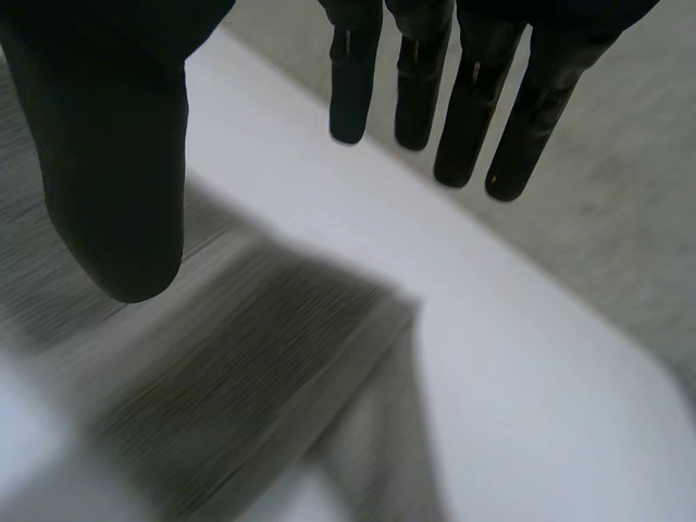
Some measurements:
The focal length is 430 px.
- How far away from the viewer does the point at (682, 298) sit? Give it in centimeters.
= 56.8
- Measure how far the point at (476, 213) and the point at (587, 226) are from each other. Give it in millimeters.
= 149
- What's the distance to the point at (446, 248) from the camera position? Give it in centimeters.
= 53.3
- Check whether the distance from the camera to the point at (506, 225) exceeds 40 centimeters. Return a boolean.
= true
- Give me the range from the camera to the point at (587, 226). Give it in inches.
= 23.0
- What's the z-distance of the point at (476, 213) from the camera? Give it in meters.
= 0.640
